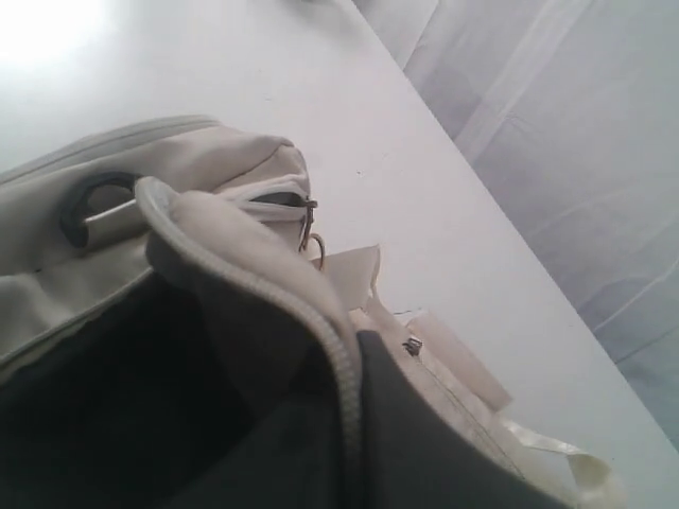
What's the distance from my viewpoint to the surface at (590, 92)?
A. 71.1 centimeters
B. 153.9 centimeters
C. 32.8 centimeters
A.
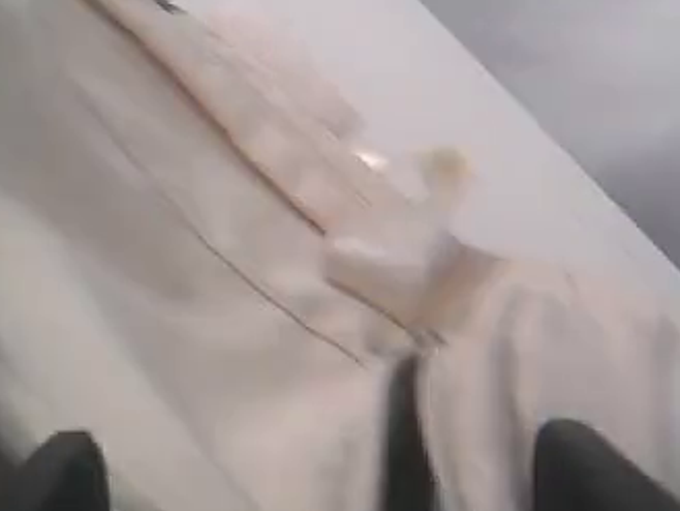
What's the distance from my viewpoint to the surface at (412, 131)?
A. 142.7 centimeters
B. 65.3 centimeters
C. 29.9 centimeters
B.
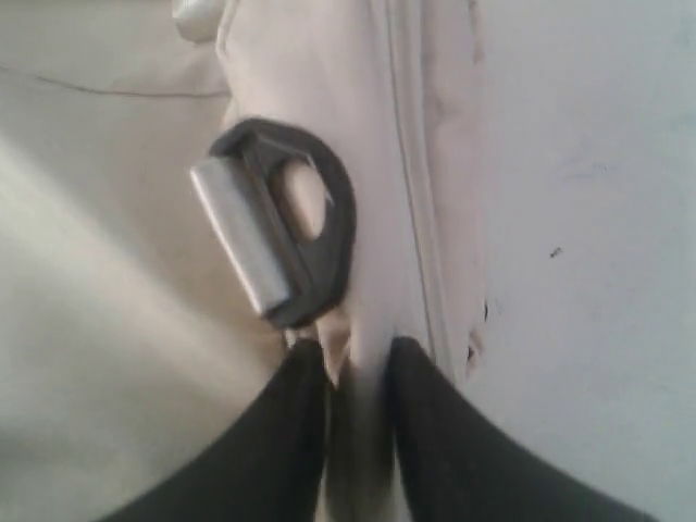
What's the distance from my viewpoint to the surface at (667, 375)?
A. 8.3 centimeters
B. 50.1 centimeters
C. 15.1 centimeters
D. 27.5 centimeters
D.
